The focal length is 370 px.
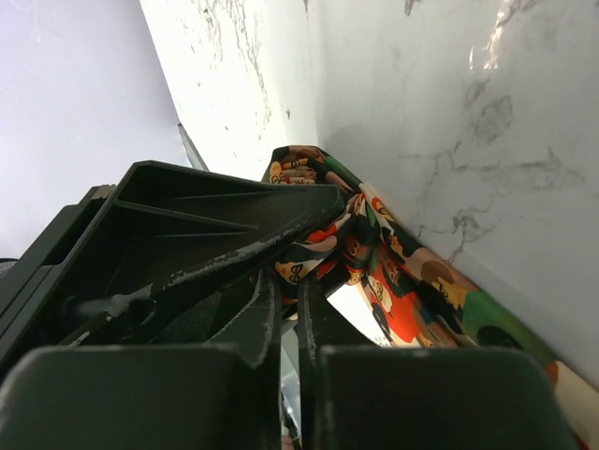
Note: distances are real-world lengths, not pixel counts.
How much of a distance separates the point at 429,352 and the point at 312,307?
2.66 inches

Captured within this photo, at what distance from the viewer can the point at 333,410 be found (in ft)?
0.105

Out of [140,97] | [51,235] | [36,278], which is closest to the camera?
[36,278]

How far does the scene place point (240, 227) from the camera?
127 mm

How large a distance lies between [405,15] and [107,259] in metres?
0.111

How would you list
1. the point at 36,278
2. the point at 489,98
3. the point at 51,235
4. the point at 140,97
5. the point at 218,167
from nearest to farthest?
the point at 489,98, the point at 36,278, the point at 51,235, the point at 218,167, the point at 140,97

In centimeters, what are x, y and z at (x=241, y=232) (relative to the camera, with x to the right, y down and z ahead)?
(-2.0, 0.2, 12.7)

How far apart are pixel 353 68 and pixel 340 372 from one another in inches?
4.11

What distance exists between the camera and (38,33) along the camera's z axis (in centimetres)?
57.9

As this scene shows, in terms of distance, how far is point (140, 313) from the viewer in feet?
0.324

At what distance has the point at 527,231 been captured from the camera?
79mm

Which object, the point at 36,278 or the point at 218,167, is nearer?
the point at 36,278

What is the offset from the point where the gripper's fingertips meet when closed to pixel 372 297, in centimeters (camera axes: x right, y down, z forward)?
(3.3, 0.9, 0.3)

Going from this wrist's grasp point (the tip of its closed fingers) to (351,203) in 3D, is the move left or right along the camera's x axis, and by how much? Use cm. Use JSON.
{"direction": "right", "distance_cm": 2.2}

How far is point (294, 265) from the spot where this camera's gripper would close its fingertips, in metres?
0.014

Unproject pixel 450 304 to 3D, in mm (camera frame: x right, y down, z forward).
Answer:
(44, 22, 105)

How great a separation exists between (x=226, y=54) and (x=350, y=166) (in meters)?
0.148

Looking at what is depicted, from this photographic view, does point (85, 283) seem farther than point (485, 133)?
Yes

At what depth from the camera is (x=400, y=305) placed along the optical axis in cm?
12.7

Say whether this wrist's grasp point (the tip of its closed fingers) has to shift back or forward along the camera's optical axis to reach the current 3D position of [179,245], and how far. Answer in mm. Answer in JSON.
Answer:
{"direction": "back", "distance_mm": 22}

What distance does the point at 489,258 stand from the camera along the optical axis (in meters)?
0.092

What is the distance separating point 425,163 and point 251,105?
15.7 centimetres

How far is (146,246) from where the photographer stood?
12.9cm

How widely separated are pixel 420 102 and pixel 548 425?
8.1cm

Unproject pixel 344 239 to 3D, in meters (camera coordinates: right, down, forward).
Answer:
(0.018, 0.005, 0.143)

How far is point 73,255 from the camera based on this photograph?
105 millimetres

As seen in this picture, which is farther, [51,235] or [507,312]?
[51,235]
